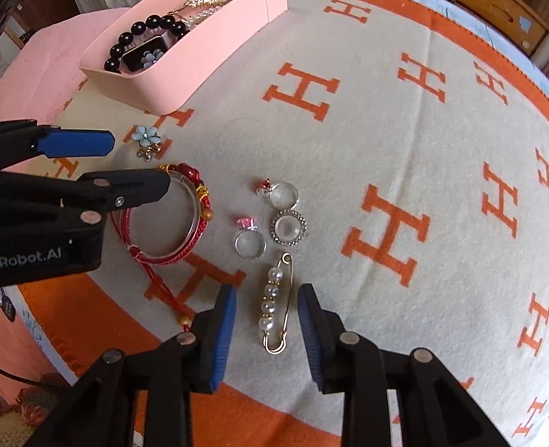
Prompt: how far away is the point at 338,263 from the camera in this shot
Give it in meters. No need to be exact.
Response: 0.13

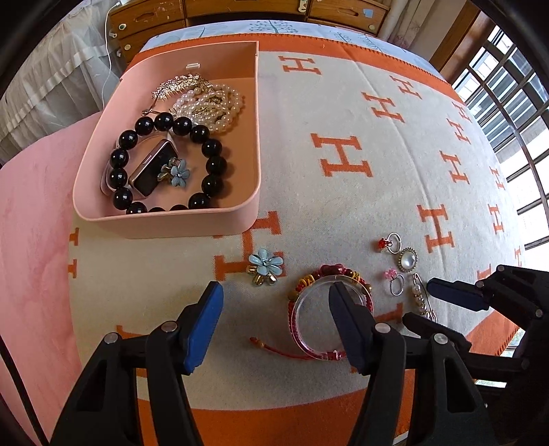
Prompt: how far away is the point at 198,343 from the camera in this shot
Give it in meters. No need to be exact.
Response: 0.07

